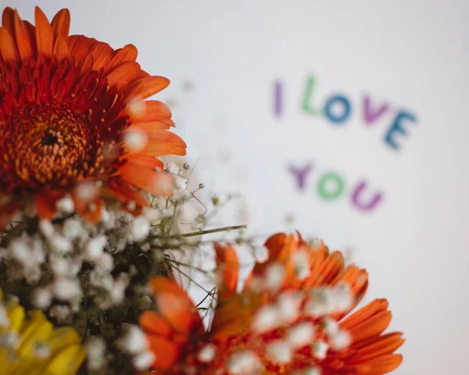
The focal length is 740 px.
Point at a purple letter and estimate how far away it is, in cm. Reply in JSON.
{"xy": [277, 98], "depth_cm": 43.5}
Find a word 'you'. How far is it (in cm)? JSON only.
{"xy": [337, 187], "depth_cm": 44.7}
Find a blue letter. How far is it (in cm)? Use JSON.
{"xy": [398, 128], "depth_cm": 43.9}
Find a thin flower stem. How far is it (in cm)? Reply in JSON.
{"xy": [209, 231], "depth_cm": 27.0}
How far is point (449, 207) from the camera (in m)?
0.446
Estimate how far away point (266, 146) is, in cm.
44.1
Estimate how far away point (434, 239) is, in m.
0.449
